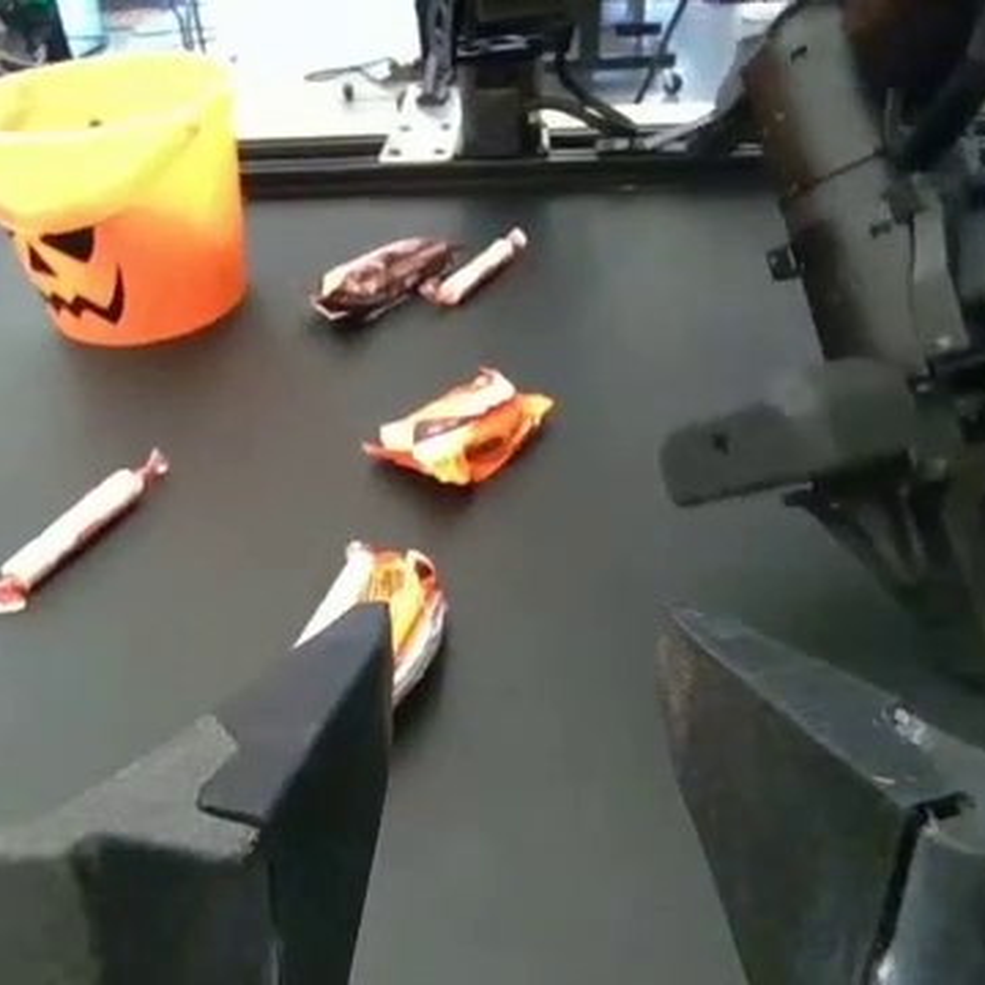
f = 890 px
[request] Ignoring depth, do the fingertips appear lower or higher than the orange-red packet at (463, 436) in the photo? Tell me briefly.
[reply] The fingertips are lower in the photo.
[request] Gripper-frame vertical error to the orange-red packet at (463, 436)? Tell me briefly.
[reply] Move 4.3 centimetres down.
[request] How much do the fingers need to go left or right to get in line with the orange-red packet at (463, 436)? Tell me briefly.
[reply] 0.2 centimetres to the left, roughly.
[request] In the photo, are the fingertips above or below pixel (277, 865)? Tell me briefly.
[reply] In the photo, the fingertips are above pixel (277, 865).
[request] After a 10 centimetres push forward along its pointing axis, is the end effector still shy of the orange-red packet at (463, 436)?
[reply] yes
